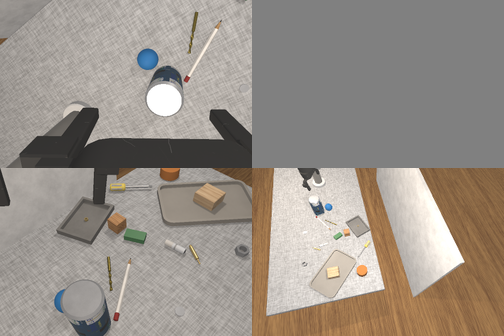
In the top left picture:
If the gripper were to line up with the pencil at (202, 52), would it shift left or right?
Right.
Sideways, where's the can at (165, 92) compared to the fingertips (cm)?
Right 2.8 centimetres.
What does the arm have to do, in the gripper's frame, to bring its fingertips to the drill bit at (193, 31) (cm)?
Right 9.6 centimetres, up 6.2 centimetres and forward 23.9 centimetres.
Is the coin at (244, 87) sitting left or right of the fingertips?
Right.
